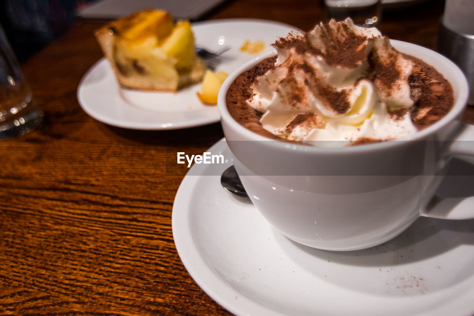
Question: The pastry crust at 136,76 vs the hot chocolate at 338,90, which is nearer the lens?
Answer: hot chocolate

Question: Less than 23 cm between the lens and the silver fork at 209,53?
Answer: no

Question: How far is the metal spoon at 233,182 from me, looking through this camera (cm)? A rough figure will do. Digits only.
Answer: 25

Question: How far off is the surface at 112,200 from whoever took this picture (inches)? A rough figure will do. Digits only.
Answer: 11

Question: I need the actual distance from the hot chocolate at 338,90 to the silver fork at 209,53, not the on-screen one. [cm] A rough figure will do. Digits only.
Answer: 23

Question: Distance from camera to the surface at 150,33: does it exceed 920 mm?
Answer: no

